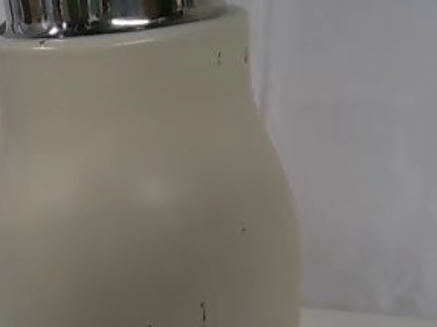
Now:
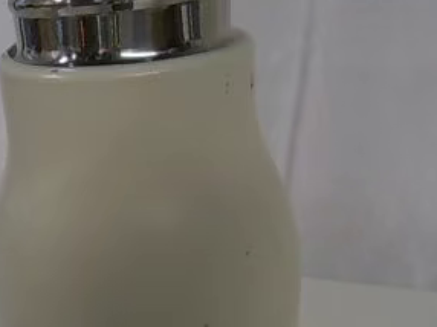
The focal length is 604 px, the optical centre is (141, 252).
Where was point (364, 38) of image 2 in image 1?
[320, 75]
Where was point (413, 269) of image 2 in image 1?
[377, 293]
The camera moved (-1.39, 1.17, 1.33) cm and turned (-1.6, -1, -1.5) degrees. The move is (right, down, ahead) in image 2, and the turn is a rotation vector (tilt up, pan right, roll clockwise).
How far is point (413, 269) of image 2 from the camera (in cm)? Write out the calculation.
Same point in image 1: (377, 293)
Lens distortion: small
Corrected for the turn = (377, 293) rotated by (1.6, 1, 1.5) degrees = (388, 283)
Parallax in x = 388 - 413 = -25 px
Pixels from centre = 388 - 141 = 247 px
Depth = (focal length · move right - pixels from centre · move ahead) / parallax = (604 · (-1.39) - 247 · 1.33) / (-25) = (-839.56 - 328.51) / (-25) = -1168.07 / (-25) = 46.7 cm
